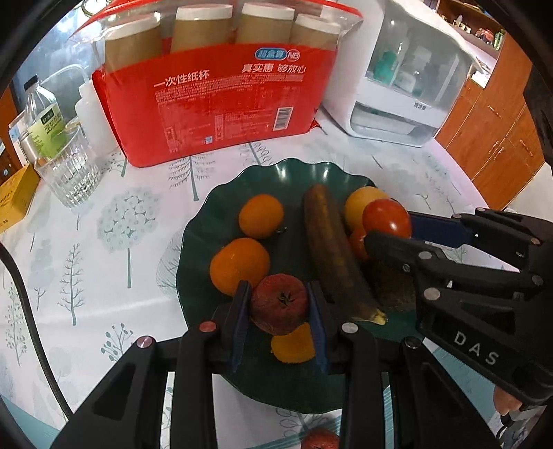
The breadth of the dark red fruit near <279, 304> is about 3 centimeters.
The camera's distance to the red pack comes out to 16 centimeters.
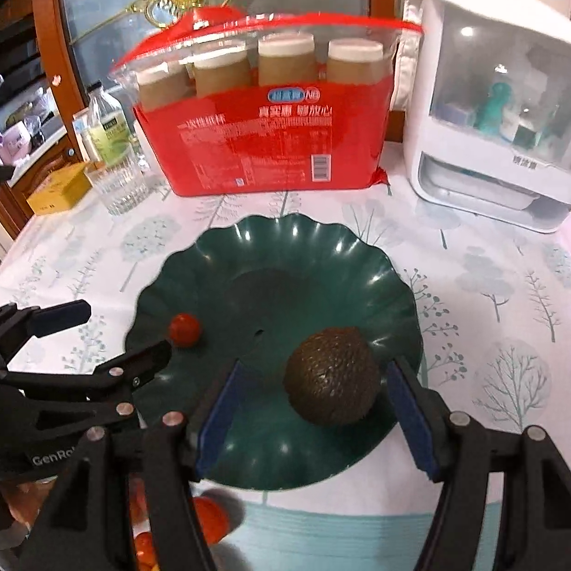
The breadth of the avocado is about 6 centimeters.
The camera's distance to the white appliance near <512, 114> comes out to 20 centimeters.
